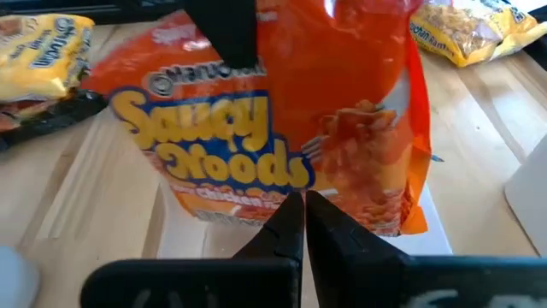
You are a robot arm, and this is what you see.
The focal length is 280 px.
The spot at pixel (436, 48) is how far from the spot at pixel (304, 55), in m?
0.301

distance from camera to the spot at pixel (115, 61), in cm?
10.0

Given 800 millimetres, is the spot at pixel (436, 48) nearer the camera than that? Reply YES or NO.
YES.

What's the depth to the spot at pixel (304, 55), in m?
0.087

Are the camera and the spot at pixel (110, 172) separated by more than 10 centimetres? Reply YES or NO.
YES.

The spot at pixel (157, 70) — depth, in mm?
99

